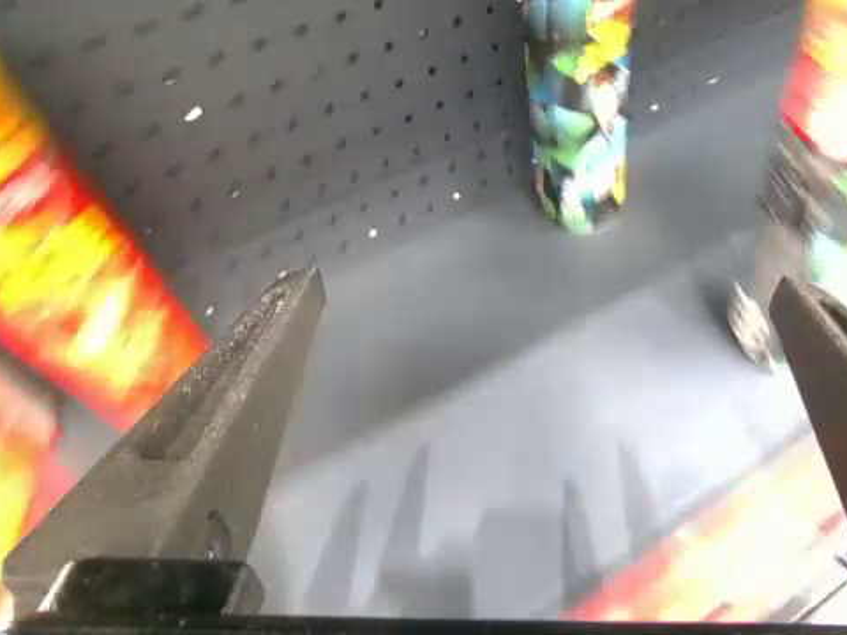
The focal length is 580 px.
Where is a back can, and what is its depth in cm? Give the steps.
Pixel: (574, 106)
Endpoints: (530, 117), (625, 117)
Apparent span = 625 - 530 = 95 px
True span ≈ 6.3 cm
Distance = focal length · true span / apparent span = 580 · 6.3 / 95 = 38.5 cm
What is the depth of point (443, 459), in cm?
31.0
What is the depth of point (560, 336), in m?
0.36
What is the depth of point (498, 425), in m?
0.32
